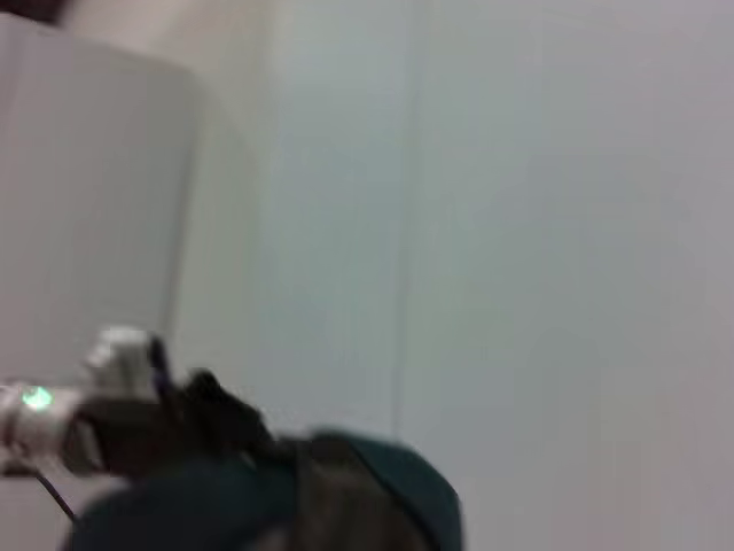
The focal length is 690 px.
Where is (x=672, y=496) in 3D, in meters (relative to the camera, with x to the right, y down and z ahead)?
(0.201, 0.148, 0.474)

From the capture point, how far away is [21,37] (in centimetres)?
116.5

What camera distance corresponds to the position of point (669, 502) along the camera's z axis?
47.5cm

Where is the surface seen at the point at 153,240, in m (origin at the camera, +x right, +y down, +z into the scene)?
(-0.392, -0.066, 1.235)

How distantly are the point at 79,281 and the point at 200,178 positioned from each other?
0.859 ft

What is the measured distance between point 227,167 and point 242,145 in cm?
5.2

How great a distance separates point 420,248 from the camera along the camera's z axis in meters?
0.71

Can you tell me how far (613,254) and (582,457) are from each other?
156mm

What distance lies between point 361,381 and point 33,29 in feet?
2.89

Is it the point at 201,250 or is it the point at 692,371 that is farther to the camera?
the point at 201,250

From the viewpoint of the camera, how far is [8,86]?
1142 millimetres

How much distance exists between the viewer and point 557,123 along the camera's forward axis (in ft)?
1.94

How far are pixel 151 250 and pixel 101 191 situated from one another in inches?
5.11

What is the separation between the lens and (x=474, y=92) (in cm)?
67.9

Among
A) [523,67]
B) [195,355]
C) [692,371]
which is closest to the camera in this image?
[692,371]

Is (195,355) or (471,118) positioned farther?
(195,355)

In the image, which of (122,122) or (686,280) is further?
(122,122)

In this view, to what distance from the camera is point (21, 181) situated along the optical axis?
1.13 m

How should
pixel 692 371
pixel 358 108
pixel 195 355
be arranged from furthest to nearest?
pixel 195 355 → pixel 358 108 → pixel 692 371

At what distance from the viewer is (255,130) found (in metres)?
1.05

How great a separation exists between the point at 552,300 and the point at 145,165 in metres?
0.90

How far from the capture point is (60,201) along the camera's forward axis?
3.807ft

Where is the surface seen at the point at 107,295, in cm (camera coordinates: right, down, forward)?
(-45.2, 3.0, 118.1)
